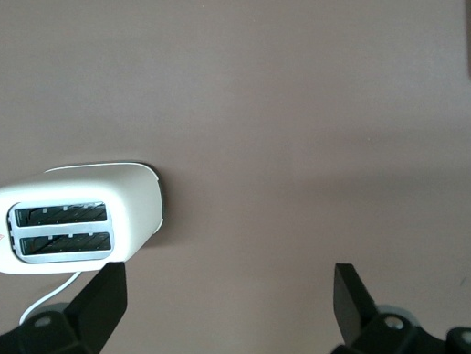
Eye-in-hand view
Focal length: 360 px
How far must I translate sideways so my jaws align with the white two-slot toaster, in metres?
0.252m to the left
how far do I still have to push forward to be even with the white two-slot toaster
I need it in metres.
0.341m
